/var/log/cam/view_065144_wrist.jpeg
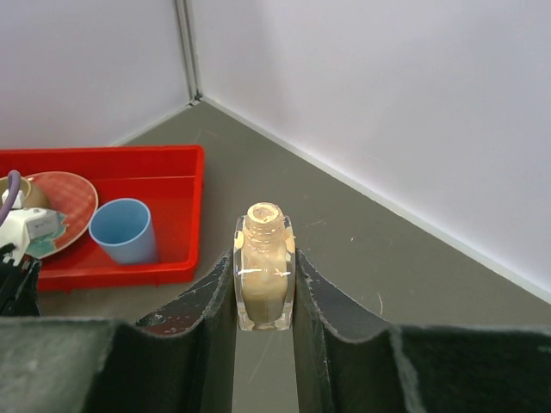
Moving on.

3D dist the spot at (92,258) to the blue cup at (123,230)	108 mm.
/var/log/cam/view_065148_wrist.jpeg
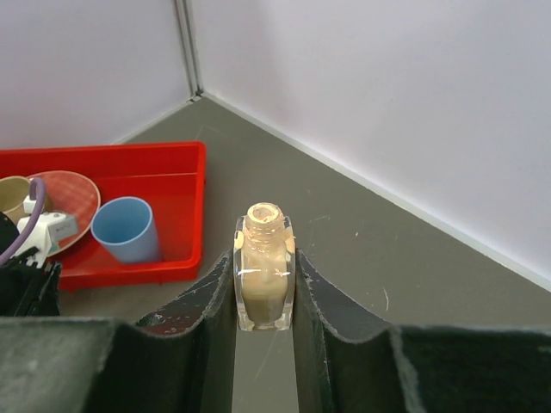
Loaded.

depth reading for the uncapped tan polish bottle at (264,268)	111 mm.
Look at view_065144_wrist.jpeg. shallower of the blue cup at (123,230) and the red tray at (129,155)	The blue cup.
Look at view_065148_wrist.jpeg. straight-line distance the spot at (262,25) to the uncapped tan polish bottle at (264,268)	716 mm.
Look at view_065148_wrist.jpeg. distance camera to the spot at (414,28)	517 mm.
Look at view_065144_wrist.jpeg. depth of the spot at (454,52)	502 mm.
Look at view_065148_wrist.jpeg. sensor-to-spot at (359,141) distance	713 mm.
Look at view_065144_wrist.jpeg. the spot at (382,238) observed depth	667 mm.
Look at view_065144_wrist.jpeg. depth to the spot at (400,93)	594 mm.
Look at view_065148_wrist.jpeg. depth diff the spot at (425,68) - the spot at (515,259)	-83 mm.
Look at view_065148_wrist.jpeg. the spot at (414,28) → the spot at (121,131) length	714 mm.
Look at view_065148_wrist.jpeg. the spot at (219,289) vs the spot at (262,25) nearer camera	The spot at (219,289).
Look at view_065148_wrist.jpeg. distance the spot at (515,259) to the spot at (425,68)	392 mm.
